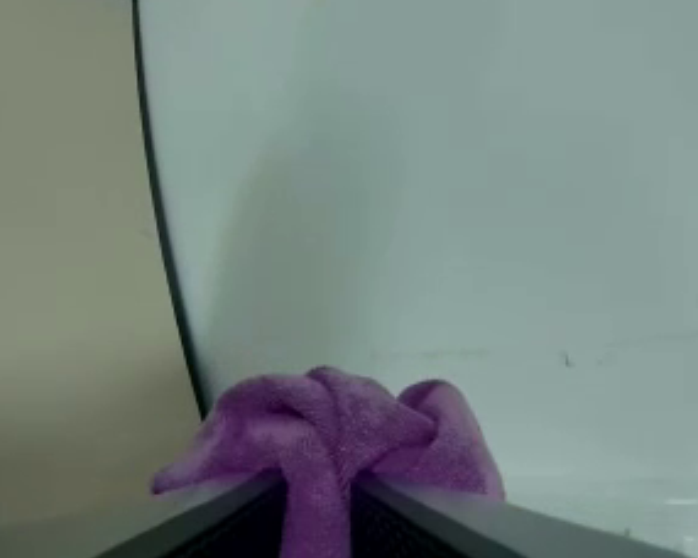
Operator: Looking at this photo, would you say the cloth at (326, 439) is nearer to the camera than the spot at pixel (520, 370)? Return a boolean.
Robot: true
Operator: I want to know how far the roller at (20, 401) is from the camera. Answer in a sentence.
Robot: I can't find the roller in this picture.
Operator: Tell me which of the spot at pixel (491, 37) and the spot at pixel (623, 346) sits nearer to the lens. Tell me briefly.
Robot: the spot at pixel (623, 346)
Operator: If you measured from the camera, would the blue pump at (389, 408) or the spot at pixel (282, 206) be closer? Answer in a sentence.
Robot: I don't see any blue pump in this image.
